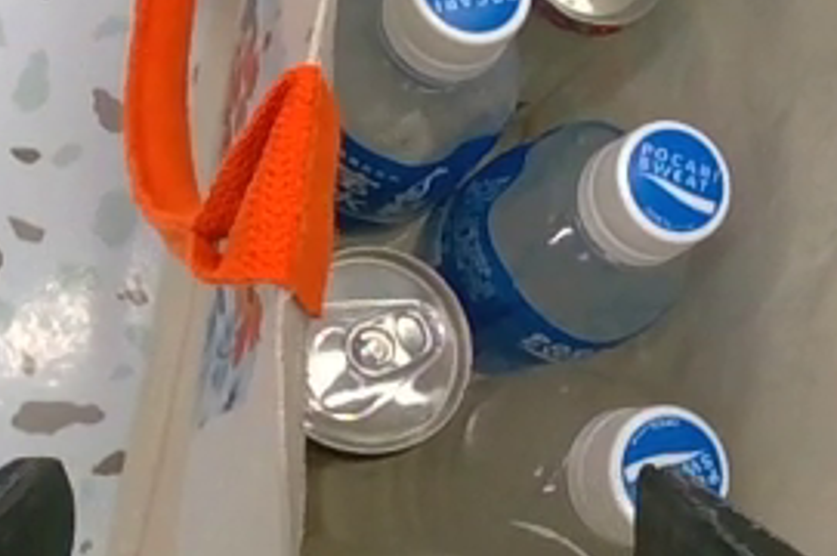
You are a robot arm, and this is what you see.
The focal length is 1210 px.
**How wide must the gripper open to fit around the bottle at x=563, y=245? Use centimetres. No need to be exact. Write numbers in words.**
Six centimetres

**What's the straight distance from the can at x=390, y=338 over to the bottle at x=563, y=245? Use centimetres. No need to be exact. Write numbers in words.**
Five centimetres

